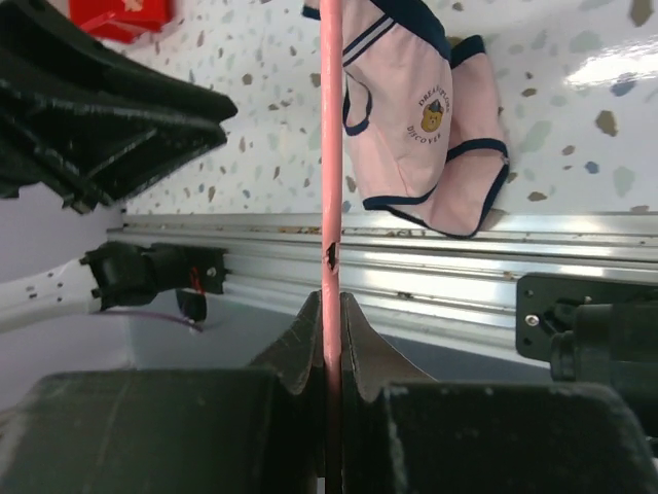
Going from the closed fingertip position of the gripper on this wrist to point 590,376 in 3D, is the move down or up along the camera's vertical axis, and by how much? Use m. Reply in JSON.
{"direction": "down", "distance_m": 0.040}

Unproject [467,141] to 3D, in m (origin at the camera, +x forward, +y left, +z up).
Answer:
(0.340, -0.110, 0.094)

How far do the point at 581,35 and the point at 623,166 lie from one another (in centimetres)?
9.7

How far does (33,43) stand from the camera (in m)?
0.215

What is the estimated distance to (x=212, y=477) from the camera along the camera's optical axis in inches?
1.12

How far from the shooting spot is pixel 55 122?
0.674 feet

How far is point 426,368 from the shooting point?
1.322 ft

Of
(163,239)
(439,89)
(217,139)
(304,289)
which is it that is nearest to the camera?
(217,139)

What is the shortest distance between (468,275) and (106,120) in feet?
0.978

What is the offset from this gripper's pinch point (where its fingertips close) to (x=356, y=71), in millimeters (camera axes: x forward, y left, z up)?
(93, -13, 127)

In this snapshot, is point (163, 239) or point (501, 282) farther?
point (163, 239)

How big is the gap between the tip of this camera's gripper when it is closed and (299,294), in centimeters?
35.7

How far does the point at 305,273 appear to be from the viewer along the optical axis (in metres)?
0.492

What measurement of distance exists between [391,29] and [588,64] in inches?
6.28

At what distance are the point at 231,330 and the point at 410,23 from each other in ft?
1.624

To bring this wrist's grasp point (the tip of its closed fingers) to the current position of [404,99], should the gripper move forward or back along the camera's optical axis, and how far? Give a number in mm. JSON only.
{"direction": "forward", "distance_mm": 102}

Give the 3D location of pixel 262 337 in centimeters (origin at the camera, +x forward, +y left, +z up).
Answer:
(56.2, 10.3, -11.6)

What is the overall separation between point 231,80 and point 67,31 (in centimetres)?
31.8

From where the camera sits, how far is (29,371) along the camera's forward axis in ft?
2.414

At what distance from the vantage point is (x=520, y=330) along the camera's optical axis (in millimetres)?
332

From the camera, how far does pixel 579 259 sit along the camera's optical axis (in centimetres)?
30.8

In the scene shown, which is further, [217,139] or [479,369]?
[479,369]

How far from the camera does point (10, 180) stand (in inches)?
9.39

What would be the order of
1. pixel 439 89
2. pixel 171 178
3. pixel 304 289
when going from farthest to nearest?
pixel 171 178 > pixel 304 289 > pixel 439 89

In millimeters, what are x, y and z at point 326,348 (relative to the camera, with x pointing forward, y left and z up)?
(90, 2, -21)

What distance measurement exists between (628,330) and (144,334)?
32.36 inches

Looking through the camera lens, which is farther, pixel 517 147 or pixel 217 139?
pixel 517 147
